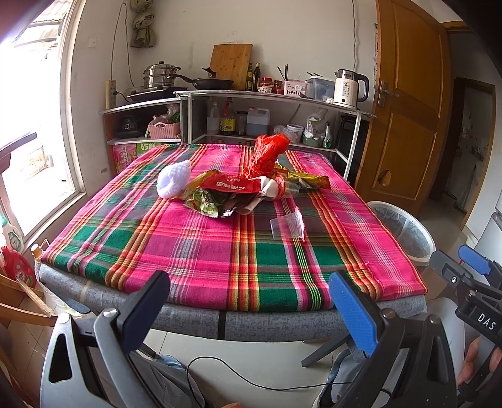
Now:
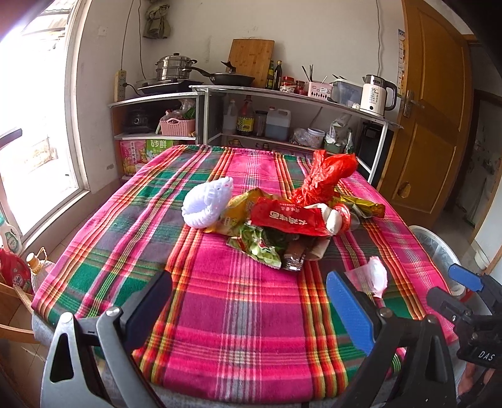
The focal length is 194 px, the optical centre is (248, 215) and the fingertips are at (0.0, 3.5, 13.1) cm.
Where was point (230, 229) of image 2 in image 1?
[188, 196]
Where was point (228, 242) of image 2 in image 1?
[185, 203]
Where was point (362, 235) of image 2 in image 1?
[305, 201]
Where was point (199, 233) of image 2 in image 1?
[167, 202]
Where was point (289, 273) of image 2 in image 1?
[226, 222]
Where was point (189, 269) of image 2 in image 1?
[156, 222]
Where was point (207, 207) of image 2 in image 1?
[171, 180]
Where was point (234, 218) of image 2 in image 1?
[191, 188]
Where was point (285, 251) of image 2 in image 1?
[224, 206]
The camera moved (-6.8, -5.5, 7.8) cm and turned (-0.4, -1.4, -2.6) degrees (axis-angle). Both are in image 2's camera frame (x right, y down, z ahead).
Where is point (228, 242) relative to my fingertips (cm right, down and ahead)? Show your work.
Match in image 1: (185, 203)
Lens distortion: small
Corrected for the turn = (185, 203) rotated by (0.4, 1.4, 2.6) degrees = (191, 199)
Parallax in y = 199 − 242 = -43 px
Pixels from centre = 199 − 215 = -16 px
Depth = (focal length × move down − pixels from centre × move ahead) / parallax = (194 × (-5.5) − (-16) × 7.8) / (-43) = (-1067 − (-124.8)) / (-43) = -942.2 / (-43) = 21.9 cm
Right of the camera = (x − centre x) × depth / focal length = (228 − 248) × 21.9 / 194 = -2.3 cm
Down from the camera = (y − centre y) × depth / focal length = (242 − 215) × 21.9 / 194 = 3.0 cm
Offset = (right, down, depth) − fingertips = (-2.3, 3.0, 21.9) − (0.0, 3.5, 13.1) = (-2.3, -0.5, 8.8) cm
Between the fingers? no
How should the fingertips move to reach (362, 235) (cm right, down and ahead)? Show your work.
Match in image 1: (305, 201)
Lens distortion: too large to triangulate
Depth ≈ 26.9 cm
Right of the camera ≈ 18.2 cm
Down from the camera ≈ 3.1 cm
Offset = (right, down, depth) − fingertips = (18.2, 3.1, 26.9) − (0.0, 3.5, 13.1) = (18.2, -0.4, 13.8) cm
Between the fingers? no
